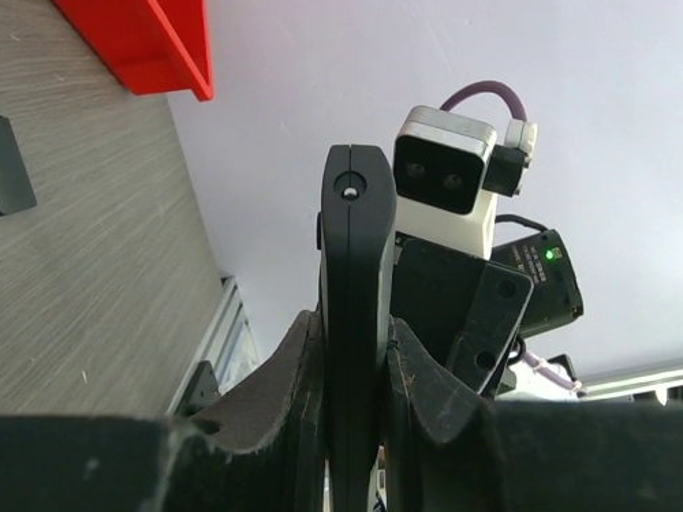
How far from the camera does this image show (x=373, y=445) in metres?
0.12

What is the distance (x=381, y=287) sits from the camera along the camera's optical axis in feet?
0.31

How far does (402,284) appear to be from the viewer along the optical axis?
0.811ft

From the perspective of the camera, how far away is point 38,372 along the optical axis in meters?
0.33

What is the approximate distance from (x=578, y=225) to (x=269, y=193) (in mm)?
447

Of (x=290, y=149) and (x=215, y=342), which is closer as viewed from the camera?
(x=215, y=342)

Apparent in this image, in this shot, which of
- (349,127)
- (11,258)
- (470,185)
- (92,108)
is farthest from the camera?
(349,127)

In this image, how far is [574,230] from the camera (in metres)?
0.77

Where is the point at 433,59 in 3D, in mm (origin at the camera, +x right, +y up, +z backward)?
(119, 254, -687)

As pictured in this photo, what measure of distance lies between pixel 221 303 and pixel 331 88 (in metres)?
0.32

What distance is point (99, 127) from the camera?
1.512 ft

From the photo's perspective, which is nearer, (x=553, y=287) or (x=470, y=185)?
(x=470, y=185)

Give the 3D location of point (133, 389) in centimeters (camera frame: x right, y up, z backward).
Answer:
(-16.7, -10.7, -43.5)

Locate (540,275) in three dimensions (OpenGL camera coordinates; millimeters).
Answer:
(114, -11, -303)

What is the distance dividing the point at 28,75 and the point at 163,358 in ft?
0.85

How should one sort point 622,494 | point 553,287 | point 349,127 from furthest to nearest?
point 349,127 > point 553,287 > point 622,494

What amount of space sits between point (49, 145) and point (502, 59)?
0.54 m

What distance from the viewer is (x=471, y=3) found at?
2.176 ft

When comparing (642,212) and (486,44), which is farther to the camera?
(642,212)

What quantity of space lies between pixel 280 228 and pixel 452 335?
0.55 meters

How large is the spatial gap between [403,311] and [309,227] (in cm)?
53.0

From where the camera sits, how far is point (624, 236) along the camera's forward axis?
2.533 feet

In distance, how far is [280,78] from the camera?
2.277 ft
